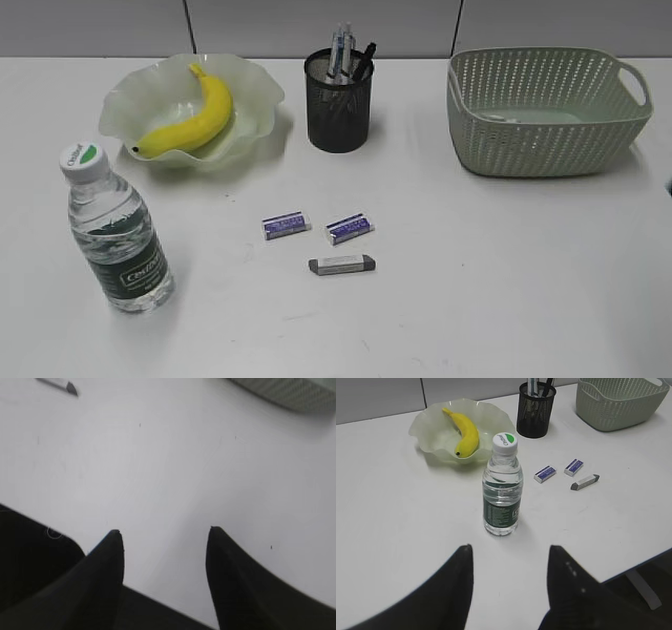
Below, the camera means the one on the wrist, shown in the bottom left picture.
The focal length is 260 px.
distance the basket at (285, 389) to the surface at (213, 514) - 17.1 cm.
the basket at (285, 389) depth value - 29.7 cm.
the surface at (75, 410) camera distance - 33.1 cm.
the surface at (213, 514) distance from lens - 34.9 cm.
true distance the surface at (192, 579) to the surface at (60, 438) - 24.7 cm.
